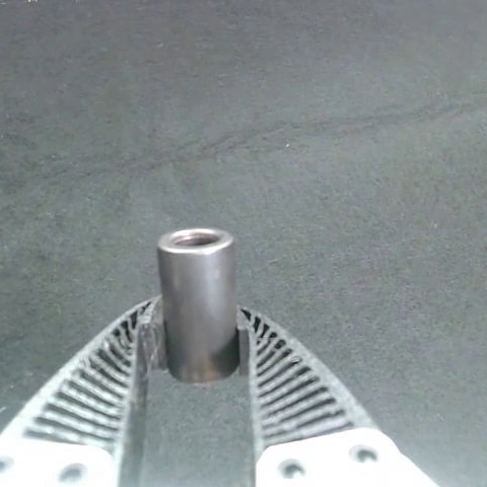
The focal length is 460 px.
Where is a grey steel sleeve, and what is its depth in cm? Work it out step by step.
Position in the image: (195, 294)
Endpoints: (195, 228), (202, 381)
Size in the image = sqrt((202 - 195)^2 + (381 - 228)^2) = 153 px
Actual size ≈ 3.9 cm
Distance = focal length * actual size / size in the image = 460 * 3.9 / 153 = 11.7 cm
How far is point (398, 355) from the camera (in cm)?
23.2
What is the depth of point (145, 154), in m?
0.259
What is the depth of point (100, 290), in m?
0.218
